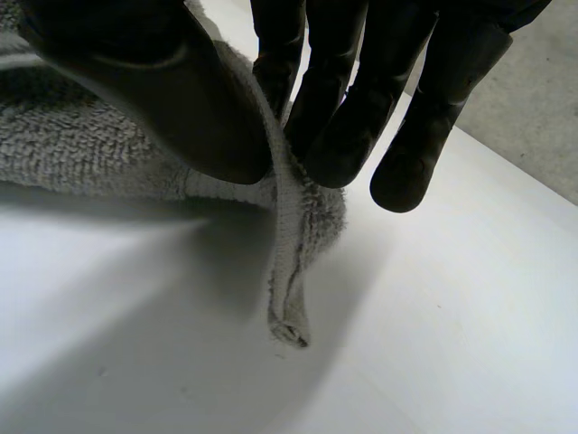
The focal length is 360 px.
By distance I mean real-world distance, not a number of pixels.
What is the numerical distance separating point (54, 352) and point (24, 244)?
41mm

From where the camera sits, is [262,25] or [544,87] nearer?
[262,25]

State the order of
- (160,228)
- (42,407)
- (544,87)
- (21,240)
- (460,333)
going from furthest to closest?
(544,87), (460,333), (160,228), (21,240), (42,407)

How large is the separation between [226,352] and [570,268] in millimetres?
348

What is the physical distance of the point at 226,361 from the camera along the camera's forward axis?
0.125 metres

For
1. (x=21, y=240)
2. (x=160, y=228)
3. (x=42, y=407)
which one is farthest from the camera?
(x=160, y=228)

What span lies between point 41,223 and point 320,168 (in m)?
0.105

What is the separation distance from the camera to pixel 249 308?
0.144m

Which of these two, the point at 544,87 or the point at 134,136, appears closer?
the point at 134,136

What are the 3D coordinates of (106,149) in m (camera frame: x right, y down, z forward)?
(-0.071, -0.025, 0.140)

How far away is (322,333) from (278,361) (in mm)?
26

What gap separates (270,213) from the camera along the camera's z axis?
0.192m

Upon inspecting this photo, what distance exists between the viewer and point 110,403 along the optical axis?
4.06 inches

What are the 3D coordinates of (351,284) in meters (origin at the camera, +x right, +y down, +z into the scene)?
(0.034, 0.036, 0.182)

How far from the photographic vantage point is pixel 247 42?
1.348 feet

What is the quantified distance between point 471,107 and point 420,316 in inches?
19.36

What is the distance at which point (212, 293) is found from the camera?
0.142 metres

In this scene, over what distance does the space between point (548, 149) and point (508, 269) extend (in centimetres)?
37.3

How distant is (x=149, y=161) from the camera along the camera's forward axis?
14.4 centimetres

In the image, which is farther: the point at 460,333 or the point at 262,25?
the point at 460,333

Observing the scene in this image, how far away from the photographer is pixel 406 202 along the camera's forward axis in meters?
0.111

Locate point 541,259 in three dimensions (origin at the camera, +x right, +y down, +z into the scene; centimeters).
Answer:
(22.6, 4.0, 31.2)

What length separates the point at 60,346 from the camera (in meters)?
0.108
